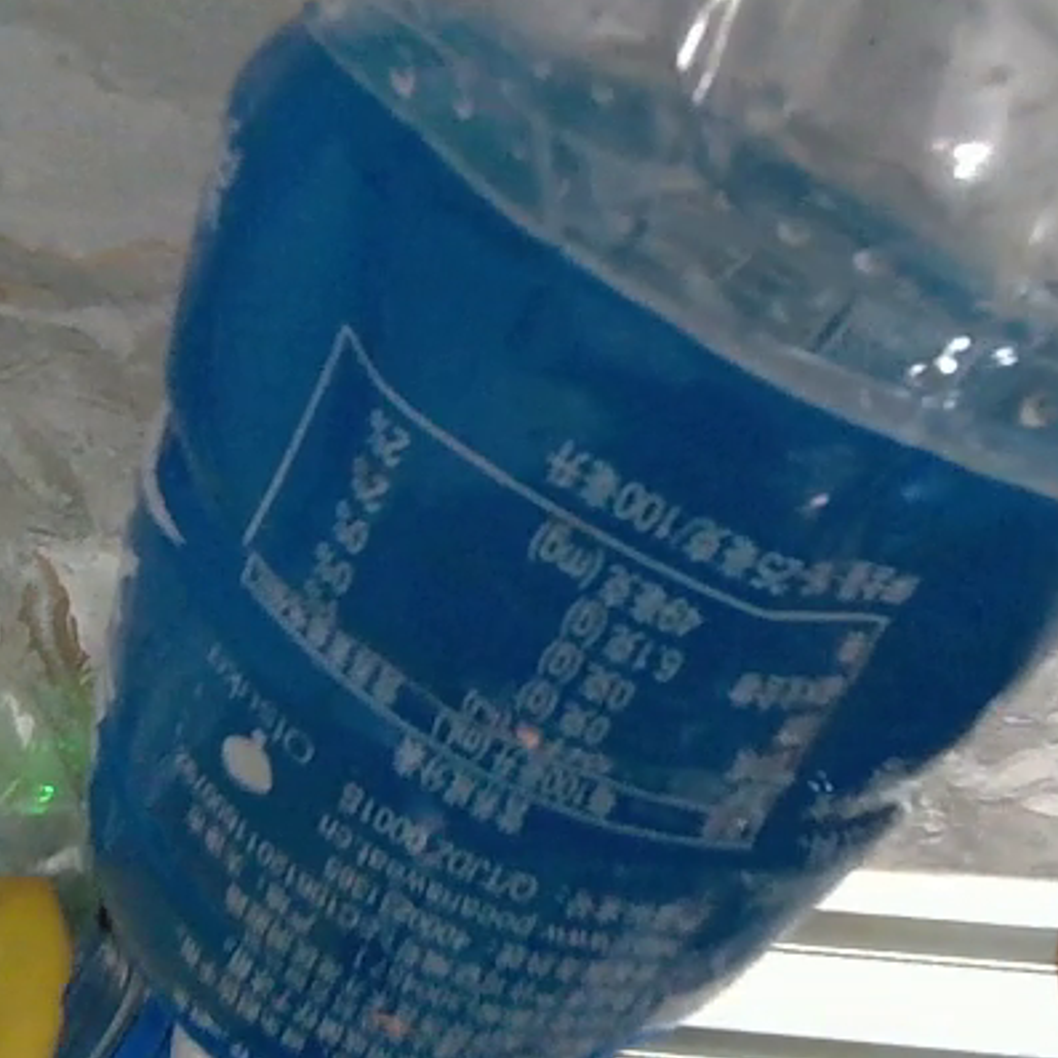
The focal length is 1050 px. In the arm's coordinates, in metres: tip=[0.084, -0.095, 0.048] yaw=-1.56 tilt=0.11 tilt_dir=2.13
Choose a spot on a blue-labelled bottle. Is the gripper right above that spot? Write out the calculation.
Blue-labelled bottle: pixel (611, 696)
Spot straight below the gripper: (586, 656)
Offset right in the picture ~ 0.005 m
Offset up in the picture ~ 0.043 m (measured in the arm's xy plane; from this camera angle, the point appears below the landing spot)
Picture right, in the arm's axes = (cos(yaw), sin(yaw)) = (cos(-1.56), sin(-1.56)) = (0.011, -1.000)
Picture up, in the arm's axes = (-sin(yaw), cos(yaw)) = (1.000, 0.011)
Move = offset right * picture right + offset up * picture up = 0.005 * (0.011, -1.000) + 0.043 * (1.000, 0.011) = (0.043, -0.005) m
Target = tip + move = (0.084, -0.095) + (0.043, -0.005) = (0.127, -0.100) m
Length of the move = sqrt(0.043**2 + (-0.005)**2) = 0.043 m
Lined up (within 0.02 m)? 0.043 >= 0.02, so no
